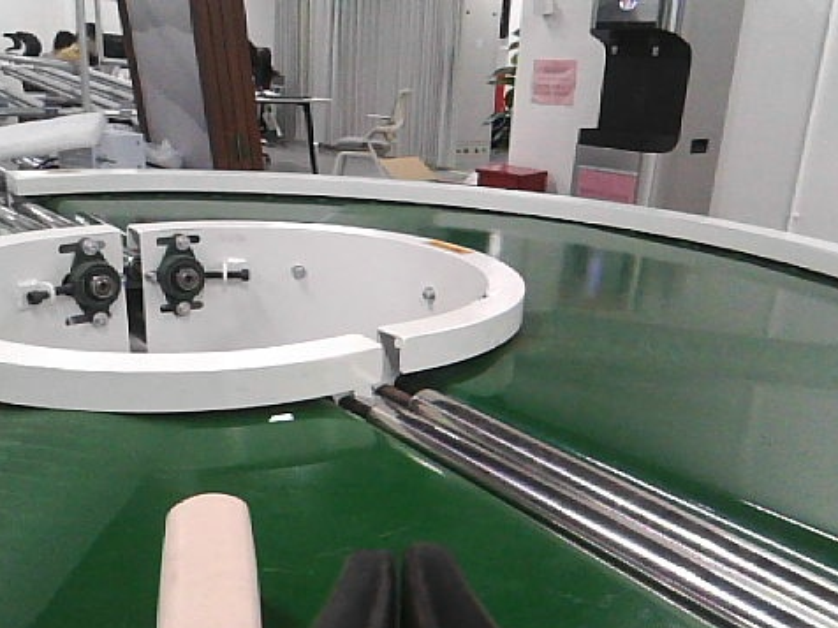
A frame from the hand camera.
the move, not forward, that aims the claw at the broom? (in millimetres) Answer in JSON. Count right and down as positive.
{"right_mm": -66, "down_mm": 125}

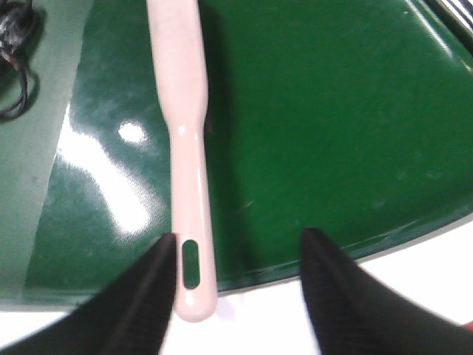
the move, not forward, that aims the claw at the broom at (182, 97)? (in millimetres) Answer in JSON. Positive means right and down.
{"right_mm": -38, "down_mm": -21}

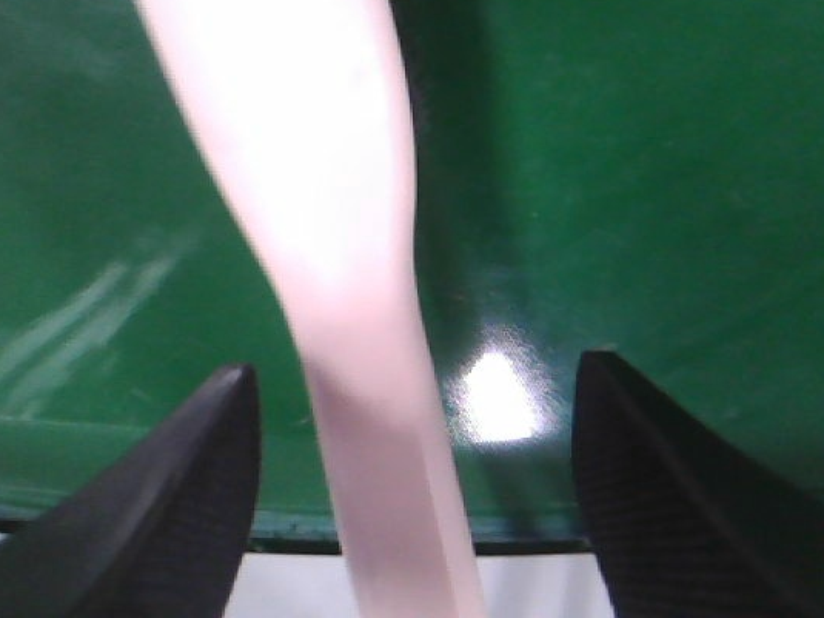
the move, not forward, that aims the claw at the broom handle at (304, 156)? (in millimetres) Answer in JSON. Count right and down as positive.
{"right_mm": -16, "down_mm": -39}

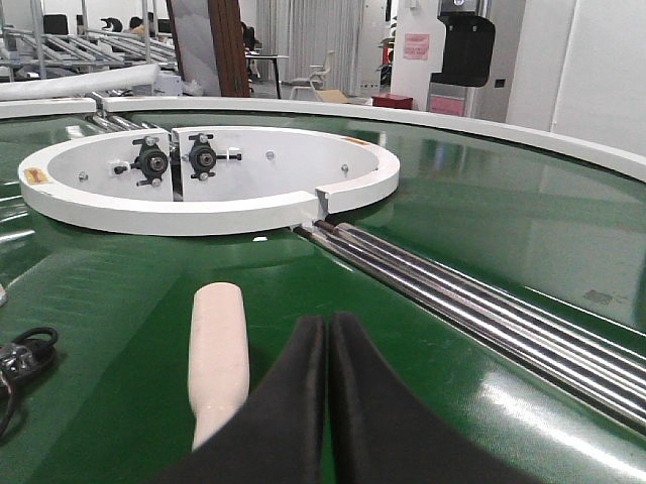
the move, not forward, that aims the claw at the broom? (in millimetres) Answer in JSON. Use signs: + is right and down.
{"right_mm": -67, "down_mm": 125}

